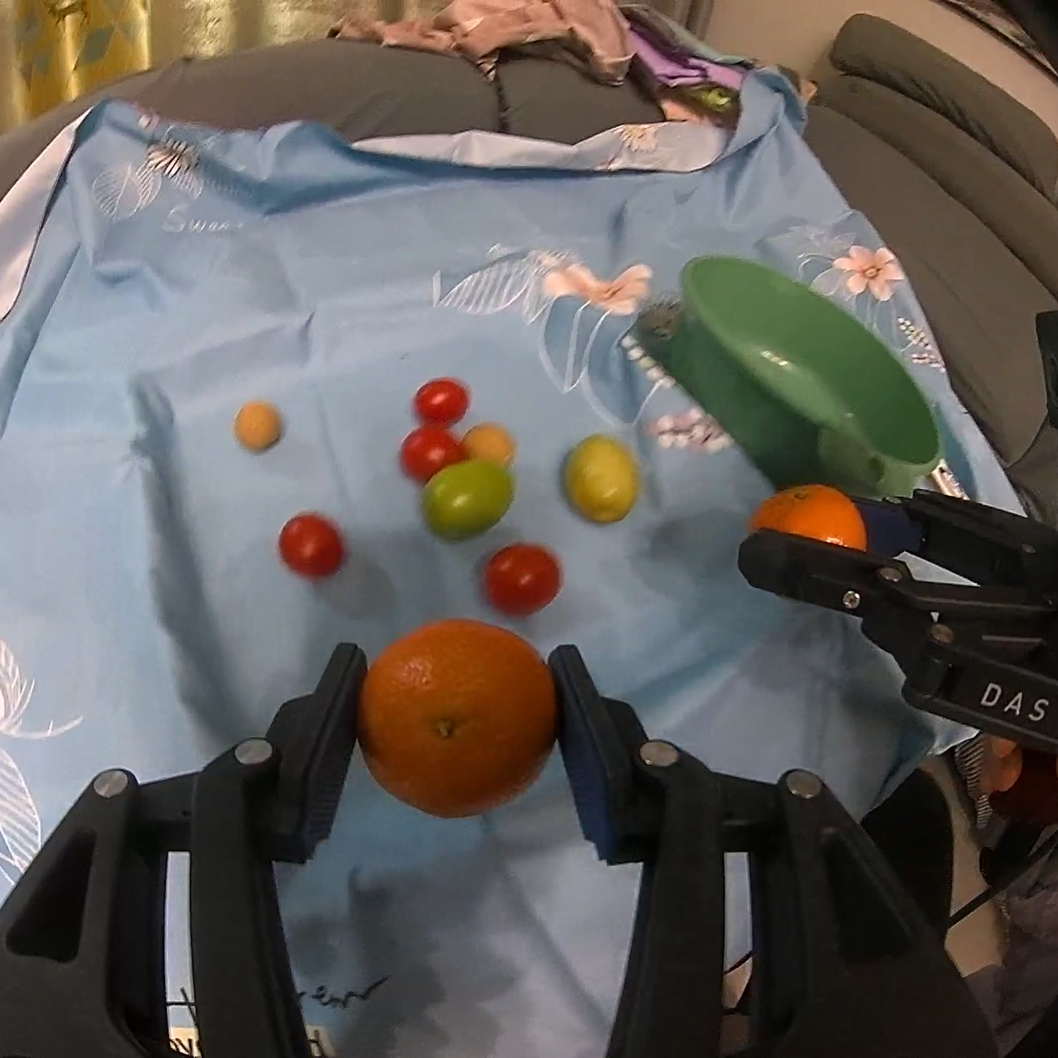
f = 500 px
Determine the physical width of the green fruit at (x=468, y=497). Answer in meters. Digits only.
0.042

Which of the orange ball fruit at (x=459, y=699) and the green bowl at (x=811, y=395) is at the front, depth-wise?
orange ball fruit

